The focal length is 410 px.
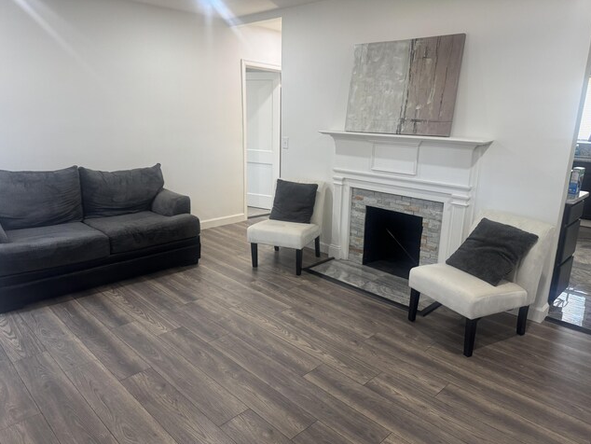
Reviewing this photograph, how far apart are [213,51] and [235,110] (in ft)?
2.48

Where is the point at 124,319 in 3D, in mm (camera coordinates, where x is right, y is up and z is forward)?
(-1276, -727, 3048)

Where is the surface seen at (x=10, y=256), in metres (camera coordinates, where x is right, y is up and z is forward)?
(-2.11, -0.25, 3.03)

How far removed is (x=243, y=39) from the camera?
5263 millimetres

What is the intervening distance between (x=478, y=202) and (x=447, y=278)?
34.0 inches

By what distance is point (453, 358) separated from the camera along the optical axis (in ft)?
8.61

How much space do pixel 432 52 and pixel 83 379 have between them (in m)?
3.40

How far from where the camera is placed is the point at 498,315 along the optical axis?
10.5ft

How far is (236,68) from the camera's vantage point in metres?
5.29

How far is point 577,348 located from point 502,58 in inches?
82.6

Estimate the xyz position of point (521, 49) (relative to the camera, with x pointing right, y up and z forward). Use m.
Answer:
(1.61, 1.22, 2.90)

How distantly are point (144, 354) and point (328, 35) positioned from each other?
3.33 metres

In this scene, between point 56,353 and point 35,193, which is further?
point 35,193

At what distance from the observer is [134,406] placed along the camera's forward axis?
7.07 ft

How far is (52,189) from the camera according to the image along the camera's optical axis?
3.81 m

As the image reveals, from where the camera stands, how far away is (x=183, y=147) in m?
5.03

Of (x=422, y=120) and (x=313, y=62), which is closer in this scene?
(x=422, y=120)

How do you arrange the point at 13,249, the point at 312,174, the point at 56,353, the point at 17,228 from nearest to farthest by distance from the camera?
the point at 56,353 → the point at 13,249 → the point at 17,228 → the point at 312,174

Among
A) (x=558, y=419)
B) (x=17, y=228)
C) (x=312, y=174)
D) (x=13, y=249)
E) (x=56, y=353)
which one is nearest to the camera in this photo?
(x=558, y=419)

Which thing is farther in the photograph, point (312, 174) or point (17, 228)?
point (312, 174)

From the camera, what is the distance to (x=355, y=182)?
404cm

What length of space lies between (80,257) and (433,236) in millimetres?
2991

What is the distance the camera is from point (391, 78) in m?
3.59
